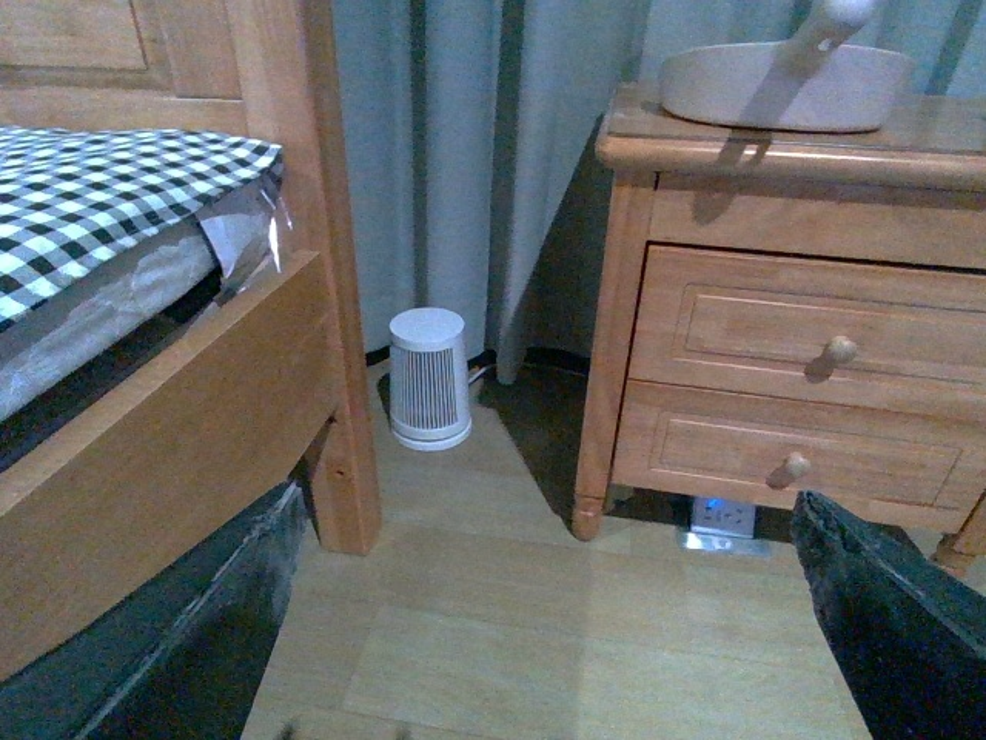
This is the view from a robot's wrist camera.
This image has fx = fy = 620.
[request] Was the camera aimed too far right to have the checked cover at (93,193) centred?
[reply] yes
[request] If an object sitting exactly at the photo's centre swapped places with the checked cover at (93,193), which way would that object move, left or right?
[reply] left
